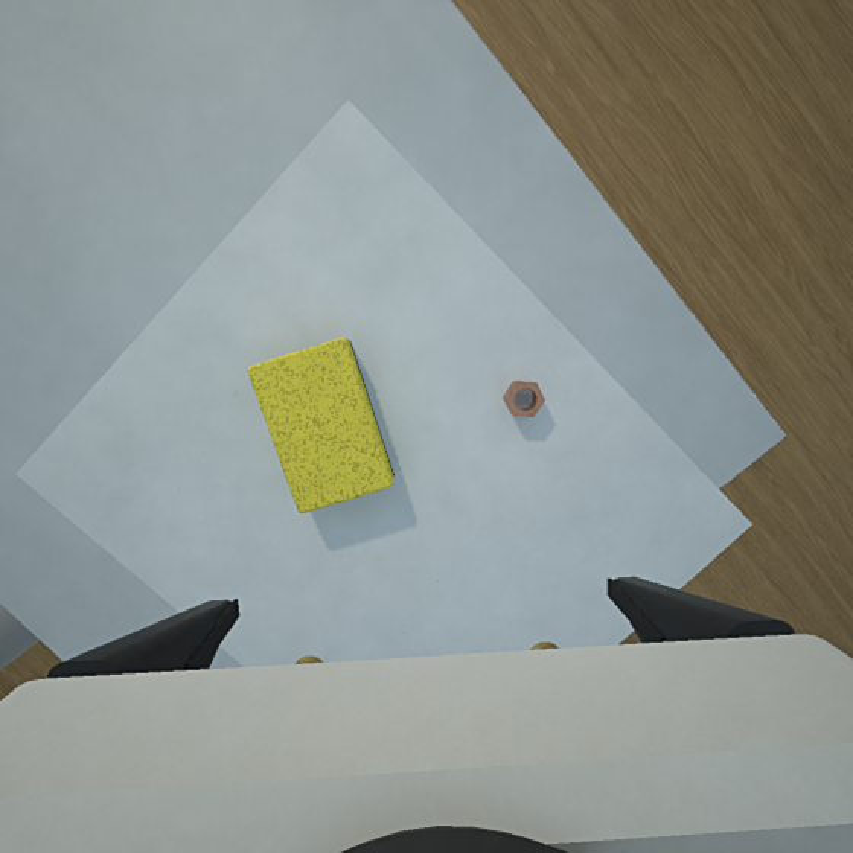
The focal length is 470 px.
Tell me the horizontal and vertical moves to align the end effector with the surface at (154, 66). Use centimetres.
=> left 18.0, up 26.1
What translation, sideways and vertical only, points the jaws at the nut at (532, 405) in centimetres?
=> right 8.6, up 2.7
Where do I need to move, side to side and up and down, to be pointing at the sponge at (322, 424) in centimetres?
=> left 6.8, up 1.6
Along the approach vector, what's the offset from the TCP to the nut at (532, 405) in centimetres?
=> 23.7
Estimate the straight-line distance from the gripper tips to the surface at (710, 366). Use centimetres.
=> 33.5
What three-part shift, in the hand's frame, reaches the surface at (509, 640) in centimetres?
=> right 7.6, down 16.7, forward 24.7
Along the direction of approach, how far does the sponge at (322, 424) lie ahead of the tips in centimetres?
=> 22.2
